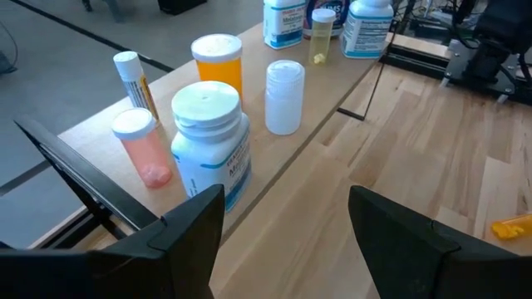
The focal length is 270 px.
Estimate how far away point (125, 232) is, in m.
0.347
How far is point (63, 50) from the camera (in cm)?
244.2
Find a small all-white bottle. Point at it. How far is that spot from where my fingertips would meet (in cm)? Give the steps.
Where the fingertips would meet: at (292, 198), depth ≈ 11.0 cm
Small all-white bottle: at (283, 98), depth ≈ 22.7 cm
Ahead = object depth - fingertip depth = 22.7 - 11.0 = 11.7 cm
Right of the fingertips ≈ 0.3 cm
Down from the fingertips ≈ -6.4 cm
Distance = √(ahead² + right² + down²) = √(11.7² + 0.3² + (-6.4)²) = 13.3 cm
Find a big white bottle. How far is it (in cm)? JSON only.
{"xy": [211, 142], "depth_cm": 15.4}
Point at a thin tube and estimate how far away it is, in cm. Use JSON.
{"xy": [133, 76], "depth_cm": 21.9}
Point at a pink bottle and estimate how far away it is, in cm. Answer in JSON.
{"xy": [143, 149], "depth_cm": 18.4}
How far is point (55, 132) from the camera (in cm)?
166.2
